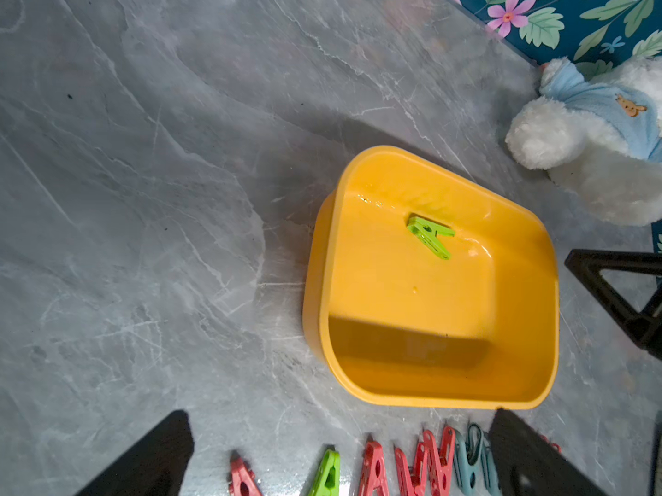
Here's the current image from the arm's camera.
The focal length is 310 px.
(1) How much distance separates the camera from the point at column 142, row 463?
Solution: approximately 7.0 centimetres
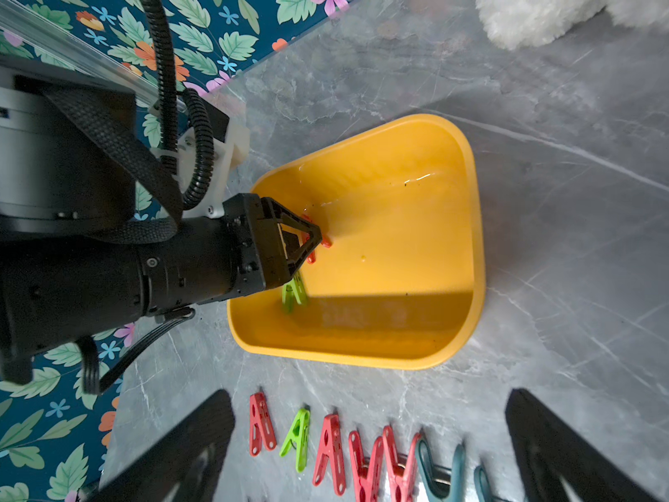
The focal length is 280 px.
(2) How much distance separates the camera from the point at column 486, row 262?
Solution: approximately 21.1 centimetres
